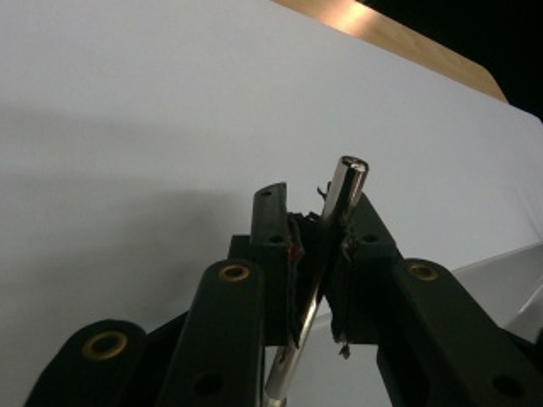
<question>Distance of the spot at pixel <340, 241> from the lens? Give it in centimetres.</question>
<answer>8.1 centimetres.</answer>
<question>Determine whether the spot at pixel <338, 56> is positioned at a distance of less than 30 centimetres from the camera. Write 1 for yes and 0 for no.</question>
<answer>1</answer>
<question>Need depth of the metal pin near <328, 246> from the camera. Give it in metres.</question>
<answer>0.081 metres.</answer>
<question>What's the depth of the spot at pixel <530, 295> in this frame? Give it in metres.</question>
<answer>0.243 metres.</answer>
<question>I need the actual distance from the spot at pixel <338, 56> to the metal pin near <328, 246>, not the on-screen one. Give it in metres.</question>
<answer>0.178 metres.</answer>
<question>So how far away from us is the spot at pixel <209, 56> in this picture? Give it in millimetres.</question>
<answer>154 millimetres.</answer>
